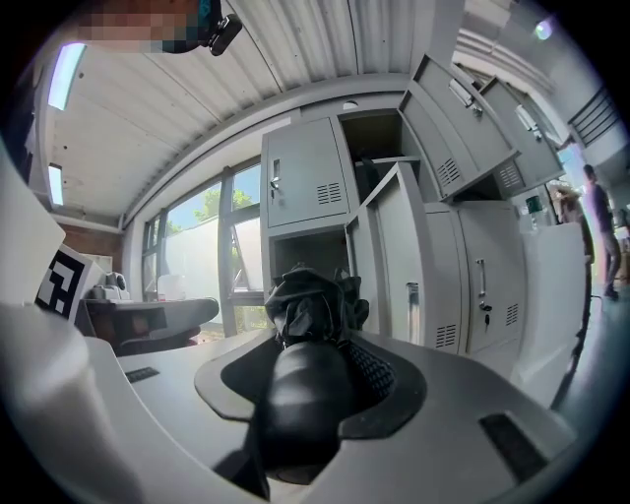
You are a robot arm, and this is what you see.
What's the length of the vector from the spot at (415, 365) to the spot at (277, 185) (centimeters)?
52.6
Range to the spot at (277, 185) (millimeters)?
462
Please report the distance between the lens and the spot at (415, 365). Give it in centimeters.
4.6
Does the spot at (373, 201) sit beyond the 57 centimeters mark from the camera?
No.
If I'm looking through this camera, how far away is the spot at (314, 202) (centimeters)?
42.5
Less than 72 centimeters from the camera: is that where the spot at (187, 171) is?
No.
